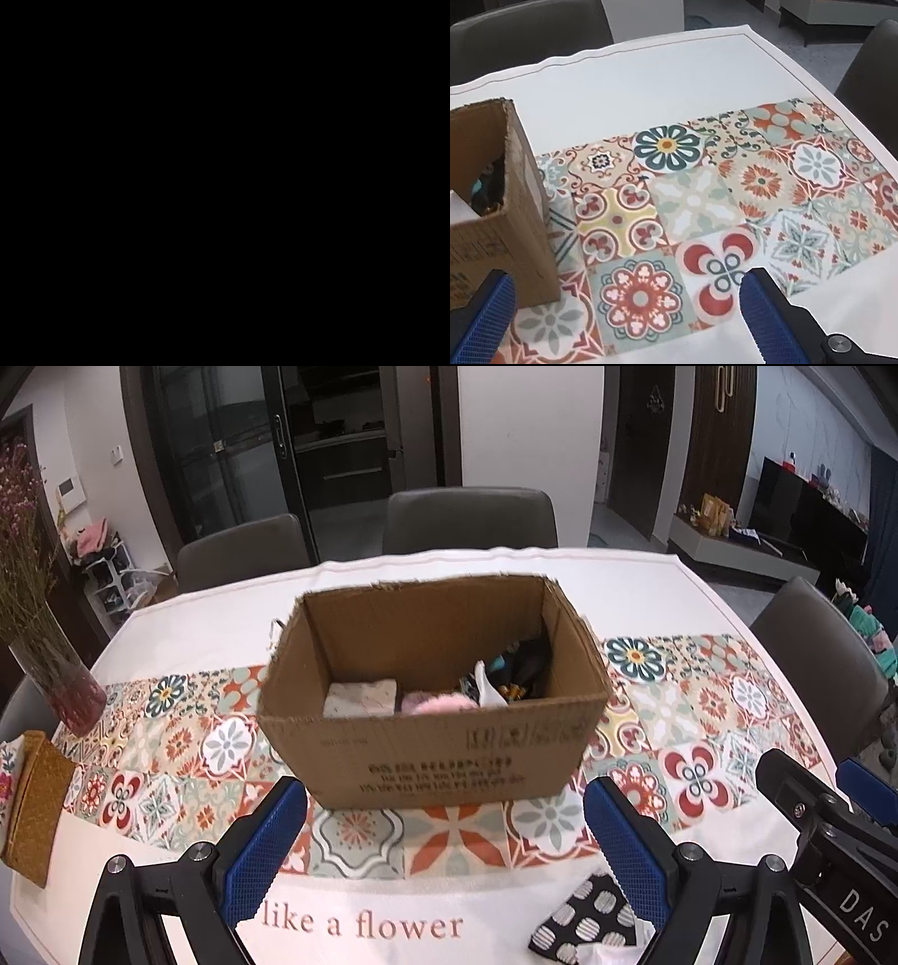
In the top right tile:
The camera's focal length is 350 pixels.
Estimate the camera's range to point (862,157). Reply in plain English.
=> In this image, the depth of point (862,157) is roughly 46.3 centimetres.
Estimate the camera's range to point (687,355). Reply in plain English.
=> In this image, the depth of point (687,355) is roughly 28.9 centimetres.
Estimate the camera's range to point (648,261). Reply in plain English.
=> In this image, the depth of point (648,261) is roughly 35.6 centimetres.
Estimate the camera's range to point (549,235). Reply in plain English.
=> In this image, the depth of point (549,235) is roughly 37.4 centimetres.
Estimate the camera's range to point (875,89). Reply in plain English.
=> In this image, the depth of point (875,89) is roughly 58.5 centimetres.
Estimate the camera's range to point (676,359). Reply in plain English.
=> In this image, the depth of point (676,359) is roughly 28.7 centimetres.
